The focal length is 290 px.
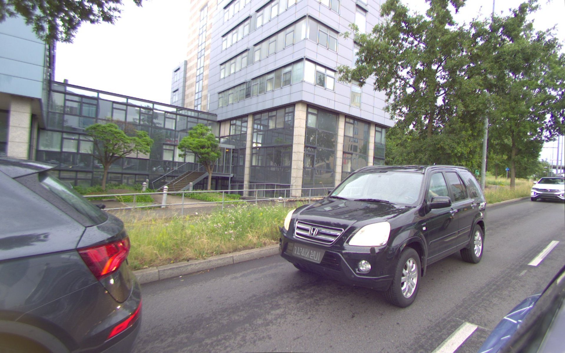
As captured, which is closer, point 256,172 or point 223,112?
point 256,172

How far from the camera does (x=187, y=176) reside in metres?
29.8

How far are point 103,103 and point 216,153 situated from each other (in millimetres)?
12579

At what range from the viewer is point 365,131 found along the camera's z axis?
2981cm

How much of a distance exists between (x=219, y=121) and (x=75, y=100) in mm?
14377

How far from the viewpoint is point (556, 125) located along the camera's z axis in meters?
22.4

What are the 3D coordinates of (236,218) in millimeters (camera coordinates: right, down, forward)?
(-985, 1008, 6740)

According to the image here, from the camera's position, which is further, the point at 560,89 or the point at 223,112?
the point at 223,112

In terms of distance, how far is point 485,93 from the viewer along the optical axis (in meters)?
11.3

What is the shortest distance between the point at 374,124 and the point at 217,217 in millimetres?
27057

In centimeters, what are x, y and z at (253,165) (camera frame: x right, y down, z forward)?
(-259, -76, 2956)

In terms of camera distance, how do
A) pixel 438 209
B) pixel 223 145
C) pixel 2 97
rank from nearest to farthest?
pixel 438 209
pixel 2 97
pixel 223 145

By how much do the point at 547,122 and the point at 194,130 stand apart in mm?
27368

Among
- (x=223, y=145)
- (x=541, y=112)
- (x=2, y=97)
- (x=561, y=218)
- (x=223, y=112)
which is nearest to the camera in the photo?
(x=561, y=218)

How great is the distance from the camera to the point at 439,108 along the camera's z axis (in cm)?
1381

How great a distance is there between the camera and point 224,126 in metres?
34.7

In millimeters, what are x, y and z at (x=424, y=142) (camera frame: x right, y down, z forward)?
(6277, -1256, 12557)

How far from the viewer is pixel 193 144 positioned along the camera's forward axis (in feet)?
82.2

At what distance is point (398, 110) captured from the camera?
14.8 m

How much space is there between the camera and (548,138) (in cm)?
2186

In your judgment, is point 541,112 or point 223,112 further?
point 223,112

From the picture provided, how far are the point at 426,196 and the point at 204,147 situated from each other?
26.1 m

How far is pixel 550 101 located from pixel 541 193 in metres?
9.12
